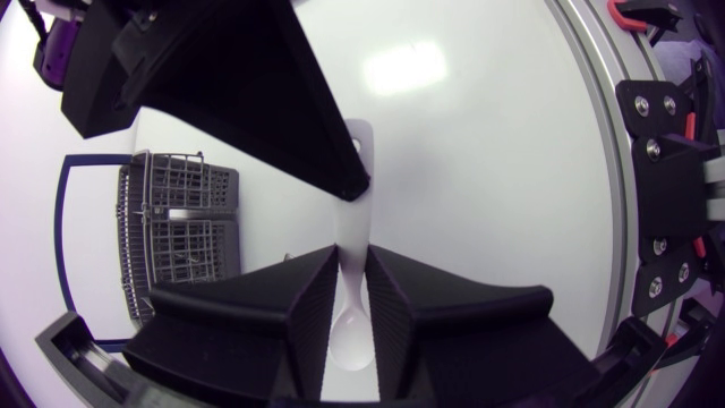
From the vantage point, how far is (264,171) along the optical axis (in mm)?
263

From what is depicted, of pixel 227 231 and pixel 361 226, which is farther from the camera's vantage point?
pixel 227 231

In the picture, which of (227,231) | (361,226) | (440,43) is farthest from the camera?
(227,231)

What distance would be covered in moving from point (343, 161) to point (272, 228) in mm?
183

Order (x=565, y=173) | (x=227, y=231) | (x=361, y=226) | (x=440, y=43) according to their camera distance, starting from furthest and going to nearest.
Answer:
1. (x=227, y=231)
2. (x=440, y=43)
3. (x=565, y=173)
4. (x=361, y=226)

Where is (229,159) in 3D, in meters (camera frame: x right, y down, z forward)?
(-0.152, -0.032, 0.293)

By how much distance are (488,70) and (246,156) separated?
10.33 inches

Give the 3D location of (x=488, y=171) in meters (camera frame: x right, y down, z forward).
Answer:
(0.099, -0.010, 0.167)

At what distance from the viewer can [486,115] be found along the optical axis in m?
0.170

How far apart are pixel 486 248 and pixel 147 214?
0.276 m

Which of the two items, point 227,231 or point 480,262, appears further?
point 227,231

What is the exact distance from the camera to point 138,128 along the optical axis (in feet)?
1.721

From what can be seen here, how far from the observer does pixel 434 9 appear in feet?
0.628

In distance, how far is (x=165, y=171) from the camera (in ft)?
0.635

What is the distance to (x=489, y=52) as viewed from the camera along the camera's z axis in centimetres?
16.9

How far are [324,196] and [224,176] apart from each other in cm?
12.5

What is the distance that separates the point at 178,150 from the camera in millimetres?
368

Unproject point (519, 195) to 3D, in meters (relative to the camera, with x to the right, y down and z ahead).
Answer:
(0.120, 0.007, 0.156)

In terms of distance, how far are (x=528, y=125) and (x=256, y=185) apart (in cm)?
26.4

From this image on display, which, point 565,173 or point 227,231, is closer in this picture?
point 565,173

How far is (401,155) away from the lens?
0.198 metres

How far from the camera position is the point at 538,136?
151 millimetres

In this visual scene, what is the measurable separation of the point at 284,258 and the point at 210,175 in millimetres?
117
